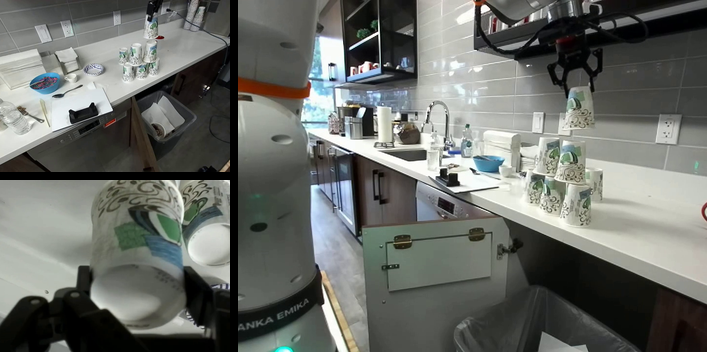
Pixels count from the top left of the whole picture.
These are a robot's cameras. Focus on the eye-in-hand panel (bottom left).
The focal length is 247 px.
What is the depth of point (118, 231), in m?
0.161
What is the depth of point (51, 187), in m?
0.530
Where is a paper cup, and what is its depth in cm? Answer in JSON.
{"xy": [137, 247], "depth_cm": 14.7}
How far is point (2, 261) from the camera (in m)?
0.696
